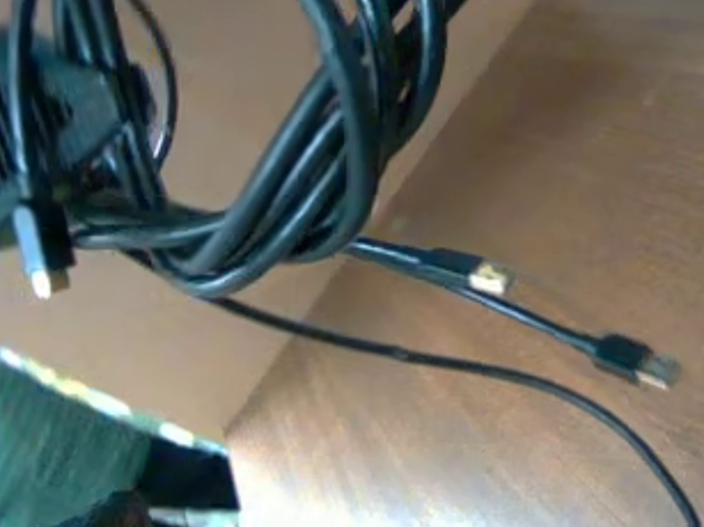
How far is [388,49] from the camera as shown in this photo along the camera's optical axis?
0.136m

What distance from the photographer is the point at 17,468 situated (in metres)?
1.453

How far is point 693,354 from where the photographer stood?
0.475m

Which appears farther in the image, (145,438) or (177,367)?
(145,438)

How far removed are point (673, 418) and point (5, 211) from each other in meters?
0.401

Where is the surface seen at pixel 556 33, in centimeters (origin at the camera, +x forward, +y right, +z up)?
(91.3, 25.7, 29.1)

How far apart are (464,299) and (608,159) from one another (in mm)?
201

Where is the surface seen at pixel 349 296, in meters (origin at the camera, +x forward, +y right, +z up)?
(0.993, 0.001, -0.044)

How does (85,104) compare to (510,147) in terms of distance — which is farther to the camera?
(510,147)

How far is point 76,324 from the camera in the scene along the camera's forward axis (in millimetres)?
1005

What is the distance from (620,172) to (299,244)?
55.7 centimetres

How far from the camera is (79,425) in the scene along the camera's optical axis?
1569 mm

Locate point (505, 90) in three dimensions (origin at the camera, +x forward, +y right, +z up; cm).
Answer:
(94.1, 19.9, 22.3)

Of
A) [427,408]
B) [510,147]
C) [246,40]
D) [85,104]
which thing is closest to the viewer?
[85,104]

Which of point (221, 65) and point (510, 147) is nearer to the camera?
point (510, 147)

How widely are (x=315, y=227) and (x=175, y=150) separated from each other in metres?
0.859

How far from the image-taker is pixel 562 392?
0.560m

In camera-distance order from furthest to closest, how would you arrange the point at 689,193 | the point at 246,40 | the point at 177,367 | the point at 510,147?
the point at 177,367 > the point at 246,40 > the point at 510,147 > the point at 689,193

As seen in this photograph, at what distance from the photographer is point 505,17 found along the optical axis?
40.37 inches

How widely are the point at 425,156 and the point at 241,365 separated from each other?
387 mm

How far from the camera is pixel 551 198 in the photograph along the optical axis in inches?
28.44

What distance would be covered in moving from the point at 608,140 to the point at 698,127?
0.354ft

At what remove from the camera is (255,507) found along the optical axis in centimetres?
89.0
